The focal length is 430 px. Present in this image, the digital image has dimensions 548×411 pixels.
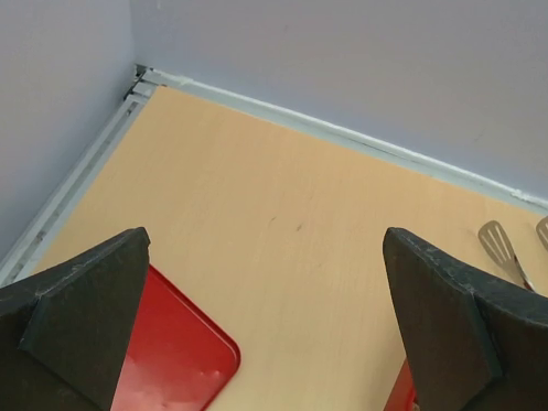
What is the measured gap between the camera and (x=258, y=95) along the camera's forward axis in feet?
2.13

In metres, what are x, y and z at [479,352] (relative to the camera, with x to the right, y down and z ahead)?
(0.039, 0.028, 0.081)

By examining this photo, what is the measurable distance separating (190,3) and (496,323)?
0.58 m

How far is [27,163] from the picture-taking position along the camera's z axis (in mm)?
470

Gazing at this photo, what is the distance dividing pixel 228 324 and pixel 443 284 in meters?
0.38

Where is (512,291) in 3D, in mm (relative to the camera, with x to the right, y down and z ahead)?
(49, 18, 88)

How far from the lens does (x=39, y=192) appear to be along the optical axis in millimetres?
508

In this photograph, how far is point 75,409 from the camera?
102 mm

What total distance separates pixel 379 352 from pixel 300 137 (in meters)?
0.31

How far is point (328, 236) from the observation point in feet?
1.77

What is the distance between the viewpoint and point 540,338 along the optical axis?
6.1cm

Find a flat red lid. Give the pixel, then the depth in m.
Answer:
(164, 370), 0.419 m

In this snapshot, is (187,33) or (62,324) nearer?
(62,324)

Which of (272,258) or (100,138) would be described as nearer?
(272,258)

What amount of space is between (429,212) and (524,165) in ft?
0.55

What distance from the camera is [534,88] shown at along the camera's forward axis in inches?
20.59

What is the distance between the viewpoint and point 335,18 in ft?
1.71

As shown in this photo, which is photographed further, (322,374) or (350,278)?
(350,278)
